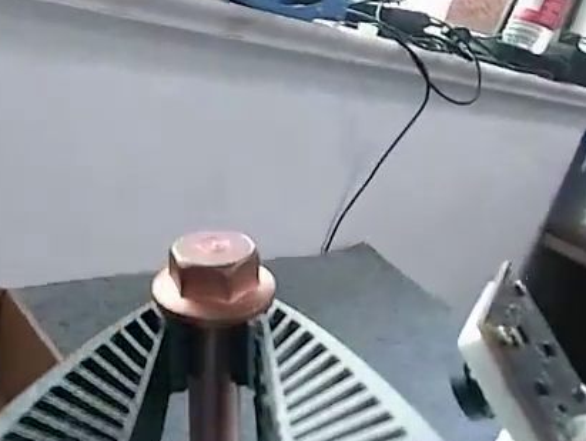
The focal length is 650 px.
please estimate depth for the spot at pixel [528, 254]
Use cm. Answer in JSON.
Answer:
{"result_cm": 122.6}
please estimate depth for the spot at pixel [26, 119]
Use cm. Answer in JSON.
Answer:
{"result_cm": 48.5}
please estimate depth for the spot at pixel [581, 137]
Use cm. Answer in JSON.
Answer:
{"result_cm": 116.8}
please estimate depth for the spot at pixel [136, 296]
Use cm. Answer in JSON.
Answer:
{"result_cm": 57.9}
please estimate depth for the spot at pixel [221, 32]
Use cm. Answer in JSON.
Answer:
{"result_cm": 56.1}
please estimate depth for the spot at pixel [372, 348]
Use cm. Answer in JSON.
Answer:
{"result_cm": 64.3}
